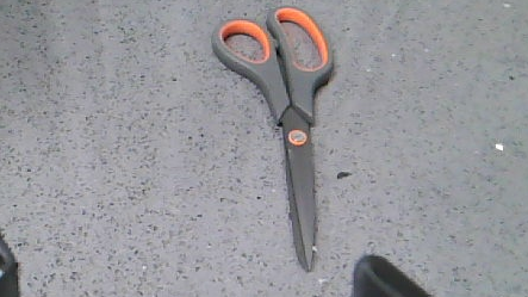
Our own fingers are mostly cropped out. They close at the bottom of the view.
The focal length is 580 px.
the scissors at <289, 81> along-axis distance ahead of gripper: 259 millimeters
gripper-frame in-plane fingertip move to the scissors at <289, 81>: right: 63 millimeters and down: 27 millimeters
